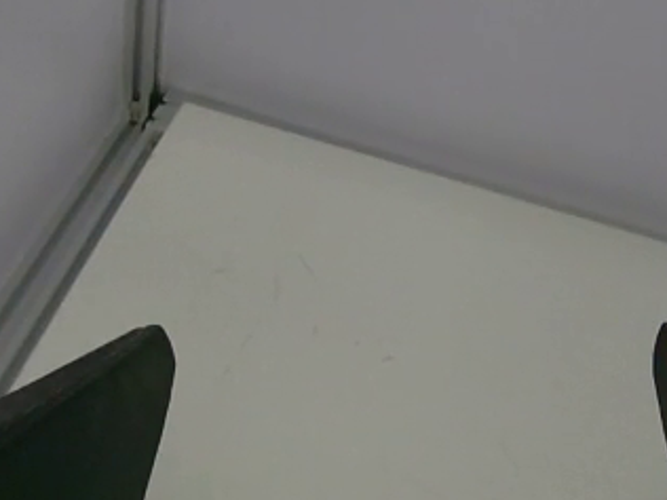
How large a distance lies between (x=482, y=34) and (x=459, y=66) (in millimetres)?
41

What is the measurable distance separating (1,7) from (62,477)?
546mm

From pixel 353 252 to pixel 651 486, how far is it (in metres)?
0.325

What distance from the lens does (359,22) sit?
799mm

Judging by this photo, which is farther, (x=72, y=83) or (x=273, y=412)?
(x=72, y=83)

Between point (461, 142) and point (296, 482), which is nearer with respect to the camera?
point (296, 482)

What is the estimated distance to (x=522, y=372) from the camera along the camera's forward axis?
69.6 cm

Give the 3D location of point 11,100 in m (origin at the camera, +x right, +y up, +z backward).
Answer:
(-0.236, 0.111, -0.636)

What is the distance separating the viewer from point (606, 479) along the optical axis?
63.5cm

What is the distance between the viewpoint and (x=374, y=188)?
0.830 m

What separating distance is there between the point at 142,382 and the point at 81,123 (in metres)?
0.694

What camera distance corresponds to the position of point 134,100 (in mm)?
897

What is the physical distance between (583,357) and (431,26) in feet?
1.117

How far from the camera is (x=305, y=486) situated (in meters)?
0.590

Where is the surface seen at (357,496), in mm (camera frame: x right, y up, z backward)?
(18, -176, -591)

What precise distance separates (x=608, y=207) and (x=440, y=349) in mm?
291

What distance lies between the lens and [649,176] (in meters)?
0.824

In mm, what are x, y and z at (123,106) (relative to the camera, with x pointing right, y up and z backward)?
(-216, 149, -886)

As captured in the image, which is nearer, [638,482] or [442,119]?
[638,482]

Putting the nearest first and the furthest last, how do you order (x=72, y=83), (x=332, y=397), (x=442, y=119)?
(x=332, y=397) < (x=72, y=83) < (x=442, y=119)

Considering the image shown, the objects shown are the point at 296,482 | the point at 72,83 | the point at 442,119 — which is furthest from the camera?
the point at 442,119

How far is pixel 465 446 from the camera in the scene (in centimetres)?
63.6

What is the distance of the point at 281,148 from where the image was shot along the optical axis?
85.0 centimetres
